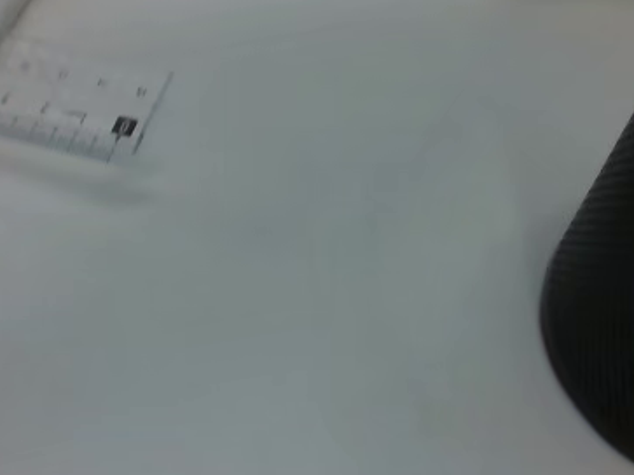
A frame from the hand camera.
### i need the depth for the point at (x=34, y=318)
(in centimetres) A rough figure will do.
24 cm

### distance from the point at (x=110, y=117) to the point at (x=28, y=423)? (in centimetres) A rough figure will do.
8 cm

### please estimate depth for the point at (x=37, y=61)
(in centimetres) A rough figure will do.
27 cm

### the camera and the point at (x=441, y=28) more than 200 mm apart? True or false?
true

